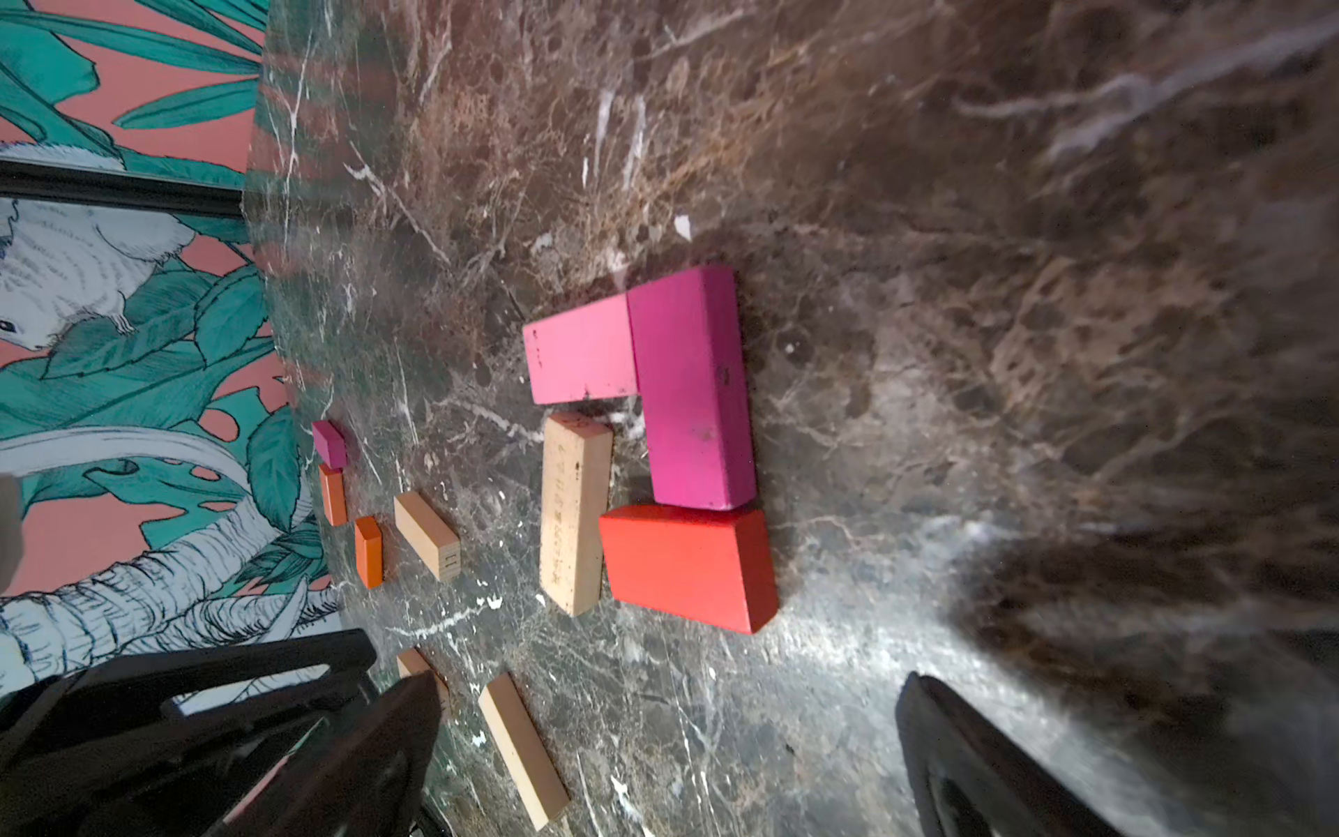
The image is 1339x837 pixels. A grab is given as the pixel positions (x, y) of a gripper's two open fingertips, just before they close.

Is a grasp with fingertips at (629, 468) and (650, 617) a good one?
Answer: Yes

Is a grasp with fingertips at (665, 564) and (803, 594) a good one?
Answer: No

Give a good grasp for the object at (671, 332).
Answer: [[637, 451], [807, 436]]

